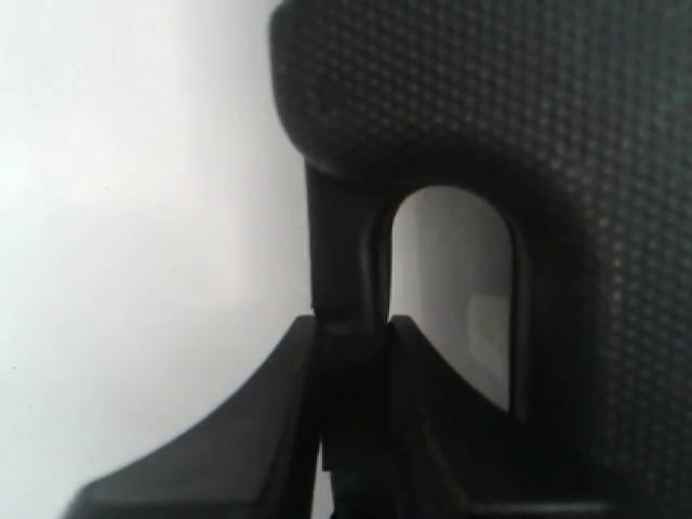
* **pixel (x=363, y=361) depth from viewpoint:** 104 millimeters.
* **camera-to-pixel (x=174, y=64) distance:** 150 millimeters.
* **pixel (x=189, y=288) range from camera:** 164 millimeters.
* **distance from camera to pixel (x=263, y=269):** 155 millimeters.
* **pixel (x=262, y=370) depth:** 91 millimeters.
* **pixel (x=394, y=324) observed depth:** 110 millimeters.
